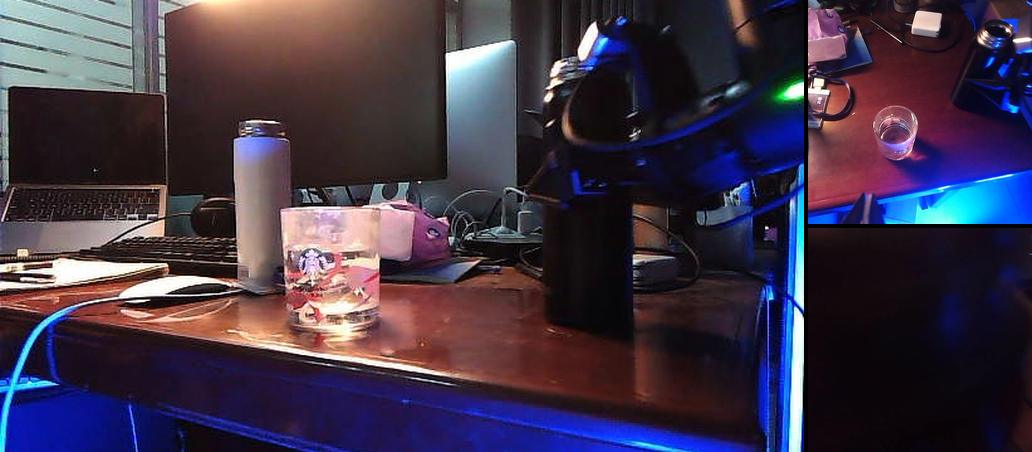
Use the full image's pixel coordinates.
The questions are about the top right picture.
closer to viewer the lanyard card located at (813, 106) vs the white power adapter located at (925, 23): the lanyard card
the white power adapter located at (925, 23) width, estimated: 7.8 centimeters
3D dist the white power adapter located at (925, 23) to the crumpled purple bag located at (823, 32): 28.6 centimeters
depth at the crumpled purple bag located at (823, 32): 50.7 centimeters
